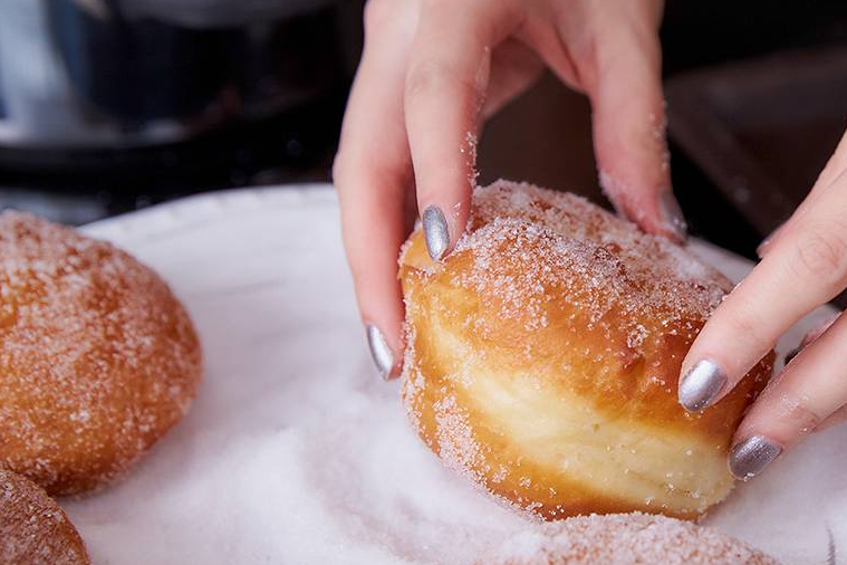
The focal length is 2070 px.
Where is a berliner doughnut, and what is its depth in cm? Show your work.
Pixel: (565, 358)
Endpoints: (417, 230), (718, 501)
Size in pixels = √((718 - 417)² + (501 - 230)²) = 405 px
Real size ≈ 8.5 cm
Distance from the camera = focal length · real size / size in pixels = 2070 · 8.5 / 405 = 43.4 cm
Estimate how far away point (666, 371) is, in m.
0.433
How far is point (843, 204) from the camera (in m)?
0.409
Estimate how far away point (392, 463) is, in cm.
46.7
